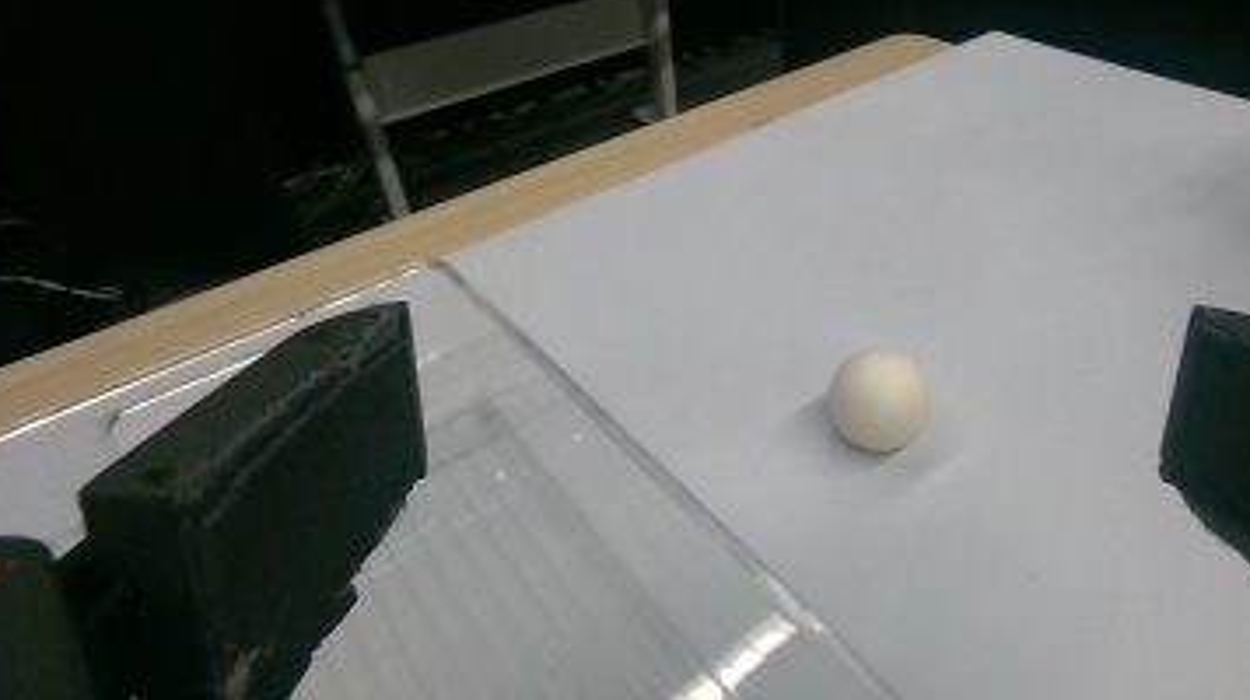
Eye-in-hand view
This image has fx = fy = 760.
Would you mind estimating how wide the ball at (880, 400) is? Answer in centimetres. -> 4 centimetres
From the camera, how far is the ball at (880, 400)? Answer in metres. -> 0.28 metres
